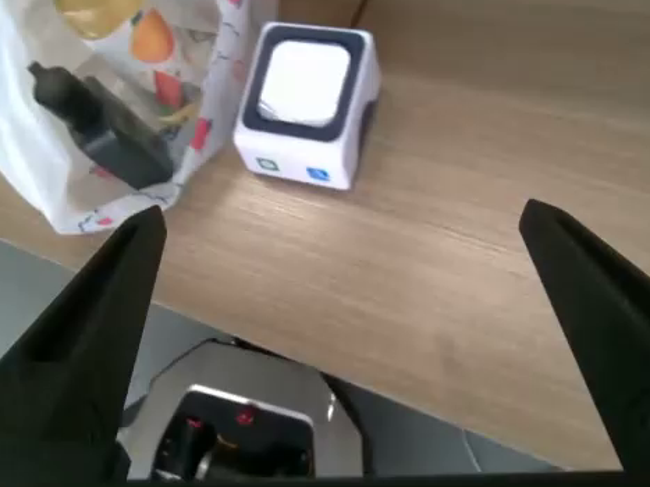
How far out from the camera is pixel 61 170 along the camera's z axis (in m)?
0.363

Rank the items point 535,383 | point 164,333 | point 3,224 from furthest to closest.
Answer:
point 164,333 > point 3,224 > point 535,383

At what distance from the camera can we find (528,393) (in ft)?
1.079

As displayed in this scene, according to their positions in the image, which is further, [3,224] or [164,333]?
[164,333]

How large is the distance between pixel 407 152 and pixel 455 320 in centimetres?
14.5

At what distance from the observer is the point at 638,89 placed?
0.377m

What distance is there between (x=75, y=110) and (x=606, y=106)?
0.416m

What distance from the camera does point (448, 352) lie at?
34.2 cm

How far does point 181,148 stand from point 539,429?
1.184 ft

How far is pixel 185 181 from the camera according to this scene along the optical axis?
411 millimetres

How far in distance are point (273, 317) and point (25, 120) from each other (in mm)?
257

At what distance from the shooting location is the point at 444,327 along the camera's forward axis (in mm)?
347

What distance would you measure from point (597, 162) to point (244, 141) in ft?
0.910

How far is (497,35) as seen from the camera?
40.9cm

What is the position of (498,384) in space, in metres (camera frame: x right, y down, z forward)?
(0.124, 0.101, 0.332)

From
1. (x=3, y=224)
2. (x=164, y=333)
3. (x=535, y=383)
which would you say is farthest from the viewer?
(x=164, y=333)

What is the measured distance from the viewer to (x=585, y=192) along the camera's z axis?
0.360m

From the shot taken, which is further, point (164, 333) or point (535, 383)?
point (164, 333)

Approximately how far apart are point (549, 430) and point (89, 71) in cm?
43.7

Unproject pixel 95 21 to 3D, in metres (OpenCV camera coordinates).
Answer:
(-0.166, -0.160, 0.318)

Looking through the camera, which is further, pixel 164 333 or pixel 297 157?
pixel 164 333

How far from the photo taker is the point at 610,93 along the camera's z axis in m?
0.379

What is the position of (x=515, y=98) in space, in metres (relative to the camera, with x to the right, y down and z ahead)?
(0.160, -0.123, 0.389)
